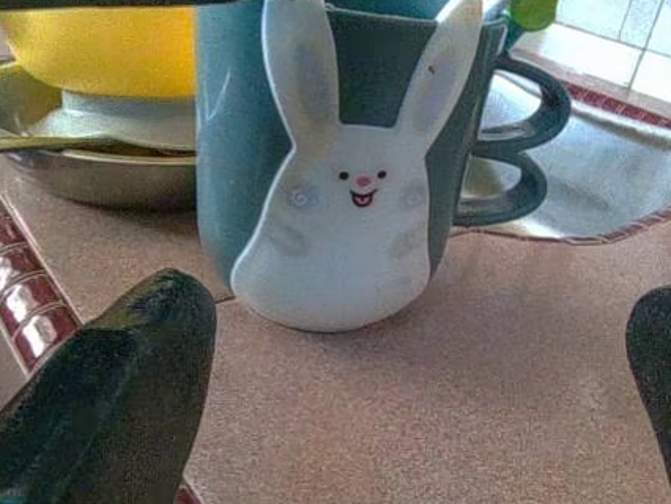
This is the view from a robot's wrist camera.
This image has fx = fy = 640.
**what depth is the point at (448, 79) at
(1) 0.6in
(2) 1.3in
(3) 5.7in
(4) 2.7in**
(3)

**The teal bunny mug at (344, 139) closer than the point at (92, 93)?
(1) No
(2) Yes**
(2)

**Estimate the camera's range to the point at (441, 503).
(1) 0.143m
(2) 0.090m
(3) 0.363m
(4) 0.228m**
(1)

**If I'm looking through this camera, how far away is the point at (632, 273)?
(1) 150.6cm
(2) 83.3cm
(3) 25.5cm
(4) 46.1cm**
(3)

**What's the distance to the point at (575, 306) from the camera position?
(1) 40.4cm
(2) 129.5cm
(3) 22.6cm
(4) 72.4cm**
(3)

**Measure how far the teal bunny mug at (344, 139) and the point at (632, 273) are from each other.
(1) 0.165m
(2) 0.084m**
(1)

